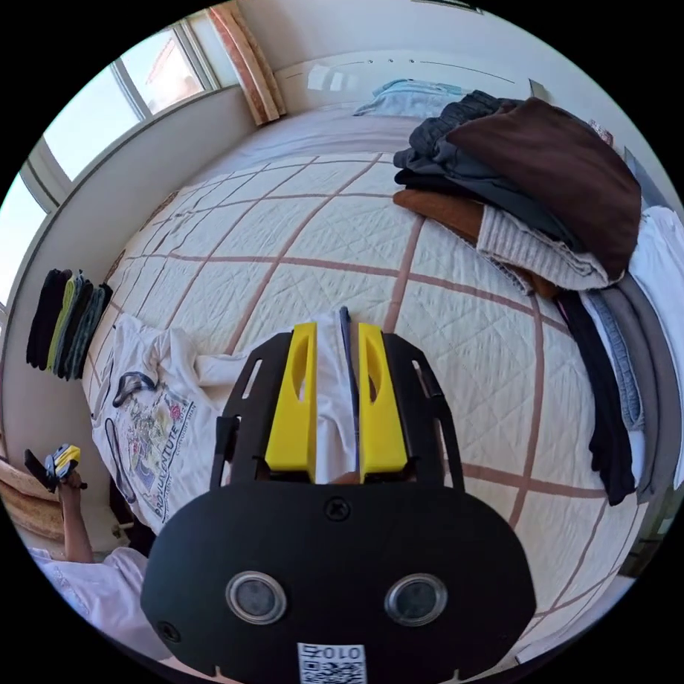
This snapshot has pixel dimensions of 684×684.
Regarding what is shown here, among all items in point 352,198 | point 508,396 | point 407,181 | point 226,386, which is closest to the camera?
point 508,396

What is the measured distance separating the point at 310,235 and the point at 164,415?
374 millimetres

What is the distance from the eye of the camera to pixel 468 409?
0.185 meters

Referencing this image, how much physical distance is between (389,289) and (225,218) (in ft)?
1.547

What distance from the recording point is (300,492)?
0.046 meters

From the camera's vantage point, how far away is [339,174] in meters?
0.424

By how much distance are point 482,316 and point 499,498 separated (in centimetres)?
20.9

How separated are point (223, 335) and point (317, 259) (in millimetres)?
179

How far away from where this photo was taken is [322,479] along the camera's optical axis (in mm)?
180

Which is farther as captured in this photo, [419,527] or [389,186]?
[389,186]

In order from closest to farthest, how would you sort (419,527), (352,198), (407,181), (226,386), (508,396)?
(419,527) → (508,396) → (226,386) → (407,181) → (352,198)

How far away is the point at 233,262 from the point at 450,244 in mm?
374

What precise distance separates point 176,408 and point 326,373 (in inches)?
9.10

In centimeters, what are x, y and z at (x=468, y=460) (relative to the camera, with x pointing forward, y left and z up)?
(16.4, -12.7, -11.6)

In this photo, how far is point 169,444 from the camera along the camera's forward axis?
21.7 cm

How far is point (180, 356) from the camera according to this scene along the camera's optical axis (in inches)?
10.60

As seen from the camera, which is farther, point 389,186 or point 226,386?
point 389,186

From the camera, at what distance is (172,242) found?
476 mm

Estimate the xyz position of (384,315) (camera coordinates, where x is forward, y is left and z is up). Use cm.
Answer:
(24.5, -5.1, 3.2)

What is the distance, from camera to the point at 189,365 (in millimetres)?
262

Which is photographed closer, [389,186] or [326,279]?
[326,279]

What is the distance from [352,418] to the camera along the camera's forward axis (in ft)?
0.664

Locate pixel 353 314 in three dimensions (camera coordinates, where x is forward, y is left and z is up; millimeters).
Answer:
(252, -14, 33)
